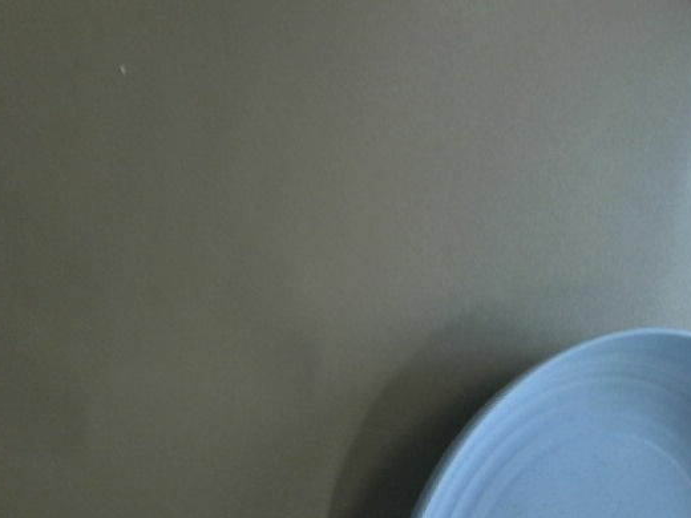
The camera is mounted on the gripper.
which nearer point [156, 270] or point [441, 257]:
point [156, 270]
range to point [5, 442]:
19.8 centimetres
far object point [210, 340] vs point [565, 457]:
point [565, 457]
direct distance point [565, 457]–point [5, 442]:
21.8 centimetres
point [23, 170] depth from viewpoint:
20.6 centimetres
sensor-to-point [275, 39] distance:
23.8 centimetres
